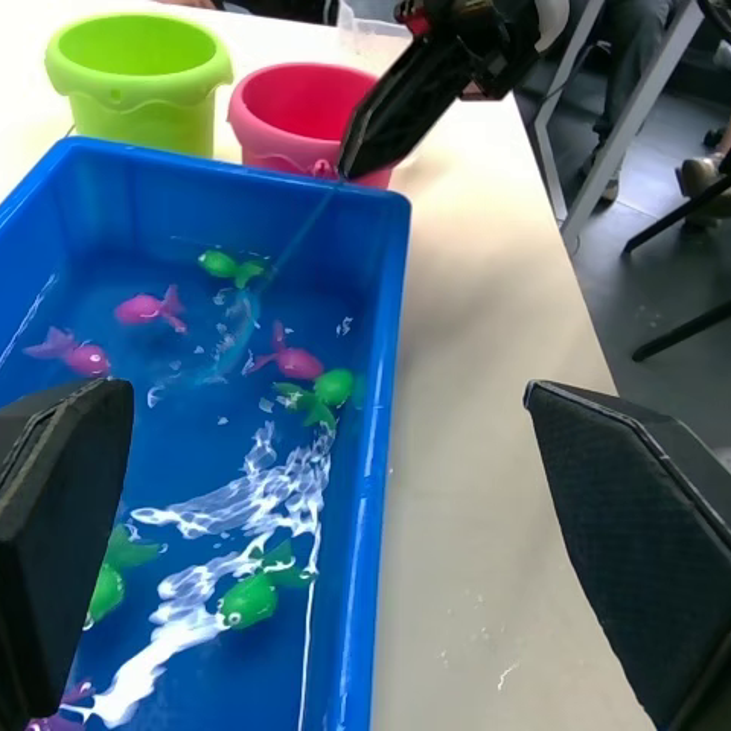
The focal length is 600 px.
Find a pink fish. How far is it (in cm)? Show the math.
Location: (87, 358)
Endpoints: (44, 342), (110, 366)
Size in the image = sqrt((110 - 44)**2 + (366 - 342)**2) = 70 px
Physical size ~ 3.5 cm
Depth = focal length * physical size / size in the image = 600 * 3.5 / 70 = 30.0 cm
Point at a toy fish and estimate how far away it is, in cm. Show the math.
Location: (143, 308)
Endpoints: (125, 324), (182, 307)
Size in the image = sqrt((182 - 125)**2 + (324 - 307)**2) = 59 px
Physical size ~ 3.0 cm
Depth = focal length * physical size / size in the image = 600 * 3.0 / 59 = 30.5 cm
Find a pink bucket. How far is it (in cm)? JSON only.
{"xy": [290, 110], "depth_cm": 37.7}
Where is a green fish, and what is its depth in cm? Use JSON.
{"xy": [124, 555], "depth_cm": 22.0}
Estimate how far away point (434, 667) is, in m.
0.21
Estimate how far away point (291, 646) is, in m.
0.21
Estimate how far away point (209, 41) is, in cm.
38.5
